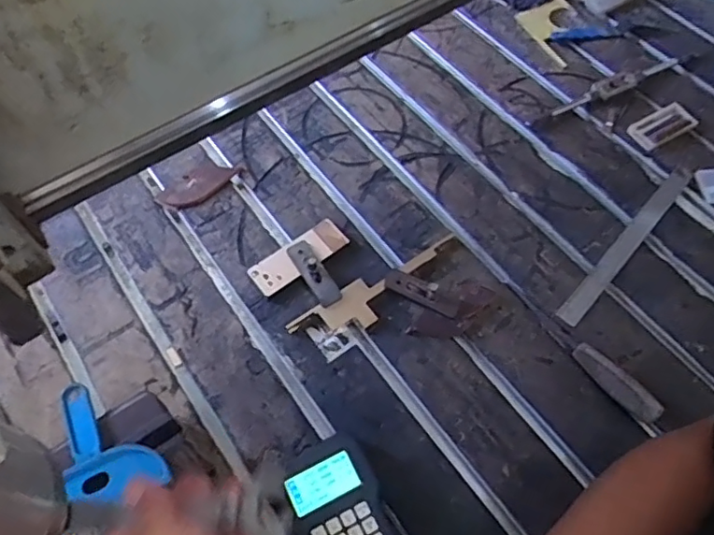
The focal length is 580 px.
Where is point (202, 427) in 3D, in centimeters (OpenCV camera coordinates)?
(-17.7, 18.3, 65.7)

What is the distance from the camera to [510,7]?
3.316 feet

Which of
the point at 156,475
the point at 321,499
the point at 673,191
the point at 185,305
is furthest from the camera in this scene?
the point at 673,191

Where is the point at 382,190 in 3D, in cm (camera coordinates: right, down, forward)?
(3.7, -11.0, 81.9)

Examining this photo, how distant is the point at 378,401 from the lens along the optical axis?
0.67 m

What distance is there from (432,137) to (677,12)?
54.5 cm

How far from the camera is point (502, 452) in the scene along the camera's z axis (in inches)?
25.11

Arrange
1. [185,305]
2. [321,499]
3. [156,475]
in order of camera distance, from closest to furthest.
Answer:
[156,475]
[321,499]
[185,305]

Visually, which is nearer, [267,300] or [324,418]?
[324,418]

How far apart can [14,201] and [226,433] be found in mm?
355

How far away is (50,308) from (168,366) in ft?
0.58

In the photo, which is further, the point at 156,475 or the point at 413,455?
the point at 413,455

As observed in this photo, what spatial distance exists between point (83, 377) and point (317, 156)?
1.403 ft

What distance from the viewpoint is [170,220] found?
2.610 feet

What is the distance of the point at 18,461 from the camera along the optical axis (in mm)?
323

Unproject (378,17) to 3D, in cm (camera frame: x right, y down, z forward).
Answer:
(1.9, -21.1, 48.7)

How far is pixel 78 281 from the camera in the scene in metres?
0.75

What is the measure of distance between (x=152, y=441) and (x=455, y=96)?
66.1 centimetres

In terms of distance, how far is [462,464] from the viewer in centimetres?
63.3

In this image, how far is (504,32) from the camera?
0.98 metres

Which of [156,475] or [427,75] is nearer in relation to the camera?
[156,475]

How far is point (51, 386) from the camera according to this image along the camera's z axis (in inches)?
26.98

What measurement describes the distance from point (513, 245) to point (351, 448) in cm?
34.7
